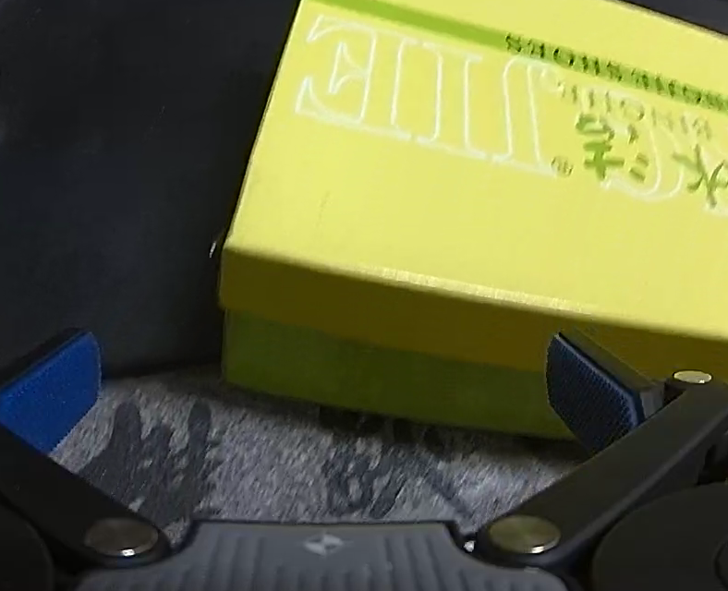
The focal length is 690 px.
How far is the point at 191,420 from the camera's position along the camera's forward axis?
0.257 meters

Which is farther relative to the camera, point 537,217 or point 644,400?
point 537,217

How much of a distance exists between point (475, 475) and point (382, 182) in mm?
129

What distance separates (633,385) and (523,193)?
119 millimetres

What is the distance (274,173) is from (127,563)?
0.507 feet

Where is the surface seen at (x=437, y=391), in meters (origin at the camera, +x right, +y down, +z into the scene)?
(0.027, 0.035, 0.248)

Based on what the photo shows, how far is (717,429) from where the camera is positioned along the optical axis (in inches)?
3.52

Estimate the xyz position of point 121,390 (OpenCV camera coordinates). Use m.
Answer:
(-0.093, 0.039, 0.257)

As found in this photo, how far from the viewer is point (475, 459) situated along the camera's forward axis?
273 mm

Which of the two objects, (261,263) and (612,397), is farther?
(261,263)

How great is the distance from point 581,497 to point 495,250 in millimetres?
137

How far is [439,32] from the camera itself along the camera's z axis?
0.847 feet

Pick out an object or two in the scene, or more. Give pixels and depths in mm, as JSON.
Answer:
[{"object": "black tea tray", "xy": [124, 127], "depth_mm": 319}, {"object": "yellow-green shoe box", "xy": [568, 164], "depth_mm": 233}]

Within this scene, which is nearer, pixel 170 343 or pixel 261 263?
pixel 261 263

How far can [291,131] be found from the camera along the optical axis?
0.701 feet

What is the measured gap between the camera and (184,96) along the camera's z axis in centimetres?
33.7

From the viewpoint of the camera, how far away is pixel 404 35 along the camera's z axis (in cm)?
25.3

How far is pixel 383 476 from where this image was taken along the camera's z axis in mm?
262
